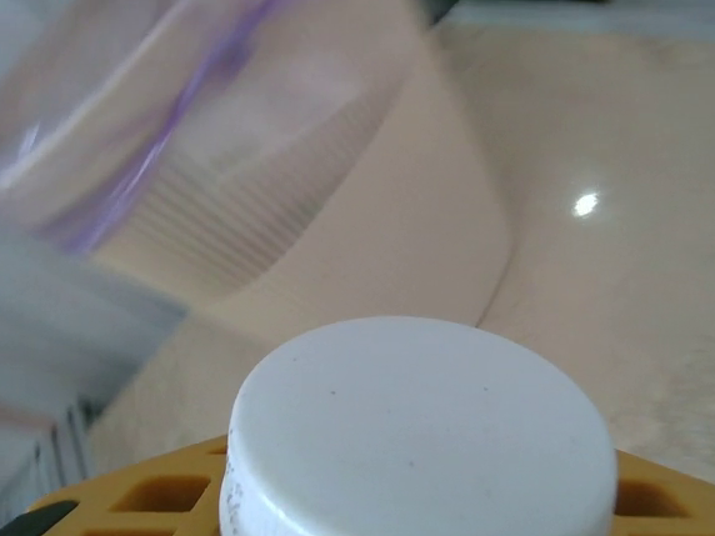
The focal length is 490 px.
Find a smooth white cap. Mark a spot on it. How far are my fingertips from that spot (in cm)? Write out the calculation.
Where the fingertips would meet: pixel (399, 448), depth ≈ 9.4 cm
Smooth white cap: pixel (411, 445), depth ≈ 5.0 cm
Forward = object depth - fingertip depth = 5.0 - 9.4 = -4.4 cm
Right of the fingertips ≈ 0.1 cm
Down from the fingertips ≈ -1.6 cm
Straight-line distance = √(forward² + right² + down²) = √((-4.4)² + 0.1² + (-1.6)²) = 4.7 cm
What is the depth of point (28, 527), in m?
0.057
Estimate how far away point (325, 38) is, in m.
0.203
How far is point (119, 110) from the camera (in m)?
0.159
